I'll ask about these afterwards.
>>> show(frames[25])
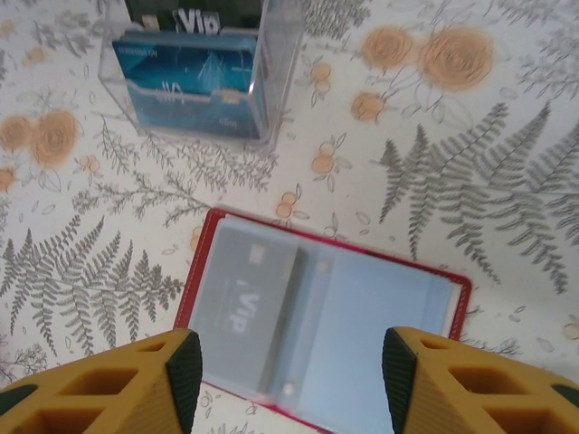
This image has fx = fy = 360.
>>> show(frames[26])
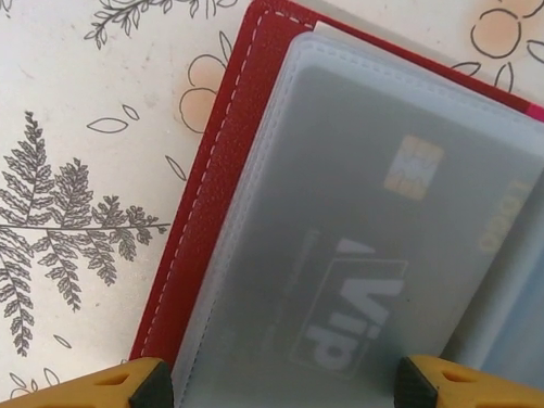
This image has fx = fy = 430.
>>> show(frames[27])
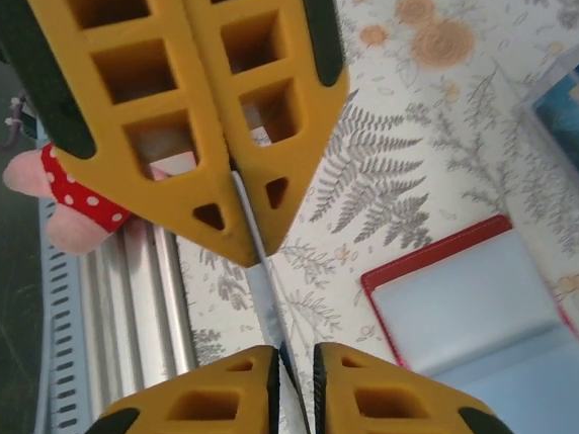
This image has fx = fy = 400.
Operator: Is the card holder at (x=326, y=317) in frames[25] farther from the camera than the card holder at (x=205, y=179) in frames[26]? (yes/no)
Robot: yes
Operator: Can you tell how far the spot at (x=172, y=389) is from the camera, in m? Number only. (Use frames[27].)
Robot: 0.07
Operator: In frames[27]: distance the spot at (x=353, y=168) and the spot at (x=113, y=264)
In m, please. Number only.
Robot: 0.22
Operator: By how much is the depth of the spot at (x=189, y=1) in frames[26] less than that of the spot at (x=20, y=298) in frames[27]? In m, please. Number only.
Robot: 0.28
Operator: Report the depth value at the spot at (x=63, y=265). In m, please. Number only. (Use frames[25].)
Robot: 0.26
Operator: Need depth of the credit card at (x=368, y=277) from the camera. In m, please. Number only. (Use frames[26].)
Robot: 0.09
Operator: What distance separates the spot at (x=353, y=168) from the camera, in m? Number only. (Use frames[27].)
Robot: 0.30
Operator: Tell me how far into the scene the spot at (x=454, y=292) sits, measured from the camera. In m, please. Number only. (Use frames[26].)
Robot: 0.09
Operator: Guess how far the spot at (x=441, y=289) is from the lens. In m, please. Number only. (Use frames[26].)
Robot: 0.09
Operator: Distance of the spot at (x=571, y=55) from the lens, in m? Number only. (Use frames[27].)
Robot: 0.24
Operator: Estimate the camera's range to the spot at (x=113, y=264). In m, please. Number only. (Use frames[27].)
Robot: 0.34
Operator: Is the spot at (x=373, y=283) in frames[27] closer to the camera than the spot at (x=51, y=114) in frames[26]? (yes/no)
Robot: no
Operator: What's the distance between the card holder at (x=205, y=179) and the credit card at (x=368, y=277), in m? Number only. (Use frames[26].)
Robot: 0.04
